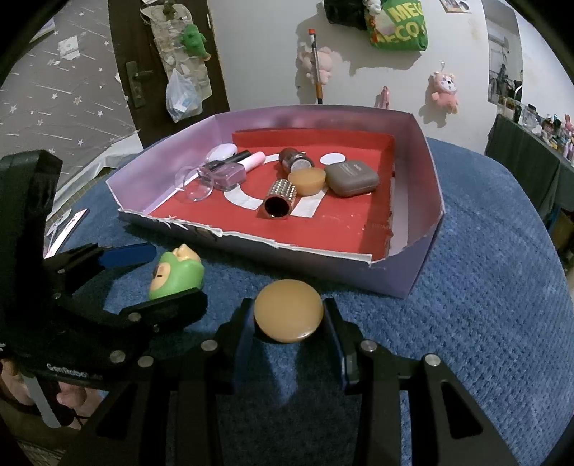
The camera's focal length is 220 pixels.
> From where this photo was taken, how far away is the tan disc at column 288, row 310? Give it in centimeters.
11.2 cm
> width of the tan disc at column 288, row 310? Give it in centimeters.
3.7 cm
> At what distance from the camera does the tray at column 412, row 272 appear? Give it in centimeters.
10.3 cm
